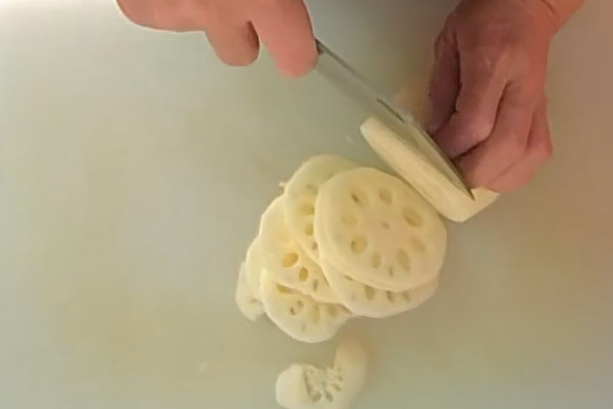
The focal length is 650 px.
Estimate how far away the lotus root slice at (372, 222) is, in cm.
37.7
